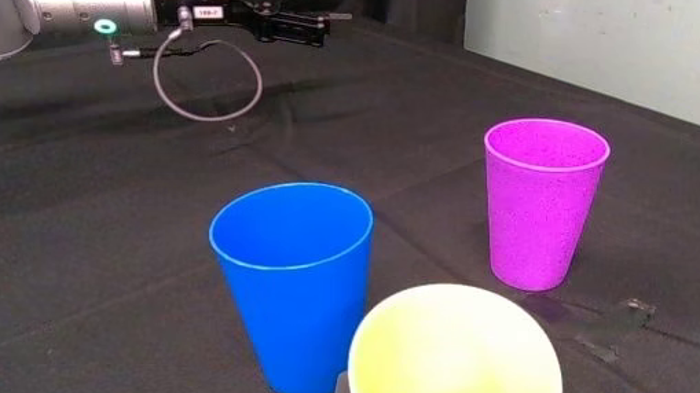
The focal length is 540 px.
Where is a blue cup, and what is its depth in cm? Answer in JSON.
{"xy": [292, 243], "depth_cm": 25.2}
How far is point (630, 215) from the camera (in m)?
0.373
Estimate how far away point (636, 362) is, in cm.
25.9
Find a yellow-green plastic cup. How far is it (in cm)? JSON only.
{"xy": [454, 368], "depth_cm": 17.8}
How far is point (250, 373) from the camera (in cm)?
25.3
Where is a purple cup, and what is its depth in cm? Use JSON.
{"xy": [554, 188], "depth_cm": 25.6}
